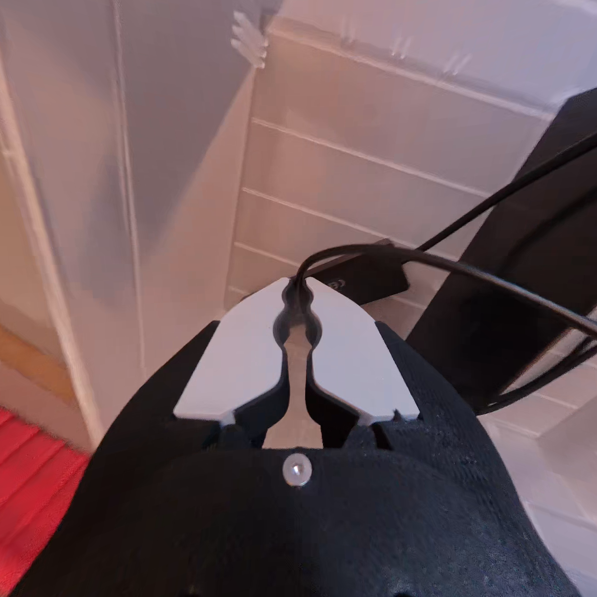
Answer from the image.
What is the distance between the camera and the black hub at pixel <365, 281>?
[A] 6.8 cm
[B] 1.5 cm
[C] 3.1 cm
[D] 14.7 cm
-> [D] 14.7 cm
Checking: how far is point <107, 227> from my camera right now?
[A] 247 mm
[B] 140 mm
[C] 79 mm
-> [C] 79 mm
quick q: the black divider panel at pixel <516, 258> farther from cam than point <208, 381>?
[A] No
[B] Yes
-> [B] Yes
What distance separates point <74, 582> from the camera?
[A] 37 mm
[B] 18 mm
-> [A] 37 mm
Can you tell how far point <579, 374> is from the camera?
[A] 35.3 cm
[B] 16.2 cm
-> [B] 16.2 cm
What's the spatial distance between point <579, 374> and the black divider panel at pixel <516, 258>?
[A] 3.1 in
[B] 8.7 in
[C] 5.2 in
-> [C] 5.2 in
